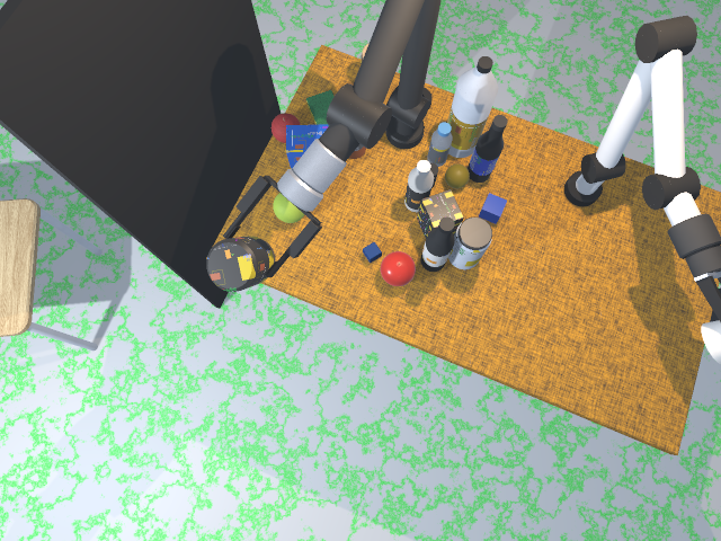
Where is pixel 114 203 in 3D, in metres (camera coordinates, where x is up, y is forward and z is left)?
(0.148, 1.219, 0.543)

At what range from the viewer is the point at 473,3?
2.538 m

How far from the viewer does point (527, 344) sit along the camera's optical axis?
122.5cm

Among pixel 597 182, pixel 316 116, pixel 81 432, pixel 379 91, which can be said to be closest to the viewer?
pixel 379 91

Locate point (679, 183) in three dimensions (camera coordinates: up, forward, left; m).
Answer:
(0.155, 0.944, -0.567)

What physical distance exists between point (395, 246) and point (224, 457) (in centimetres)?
114.5

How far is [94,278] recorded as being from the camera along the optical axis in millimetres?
2166

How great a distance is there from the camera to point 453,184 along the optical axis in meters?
1.299

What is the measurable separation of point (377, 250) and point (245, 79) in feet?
2.307

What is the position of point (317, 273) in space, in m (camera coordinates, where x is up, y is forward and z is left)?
(-0.007, 1.278, 0.101)

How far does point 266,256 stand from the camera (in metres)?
0.935

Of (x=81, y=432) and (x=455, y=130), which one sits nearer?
(x=455, y=130)

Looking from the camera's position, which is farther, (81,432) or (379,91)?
(81,432)

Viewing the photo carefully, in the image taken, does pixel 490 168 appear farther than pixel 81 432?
No

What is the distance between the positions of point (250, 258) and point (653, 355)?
36.69 inches

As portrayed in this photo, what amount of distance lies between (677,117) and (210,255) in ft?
2.732

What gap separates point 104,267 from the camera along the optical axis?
2.179 m

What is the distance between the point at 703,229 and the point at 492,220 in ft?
1.550

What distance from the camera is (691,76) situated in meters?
2.417

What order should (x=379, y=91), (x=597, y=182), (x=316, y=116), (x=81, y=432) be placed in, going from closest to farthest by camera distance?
(x=379, y=91) → (x=597, y=182) → (x=316, y=116) → (x=81, y=432)

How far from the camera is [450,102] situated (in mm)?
1409

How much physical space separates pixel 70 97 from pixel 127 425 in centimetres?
138.7

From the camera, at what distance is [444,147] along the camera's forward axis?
126.3 cm
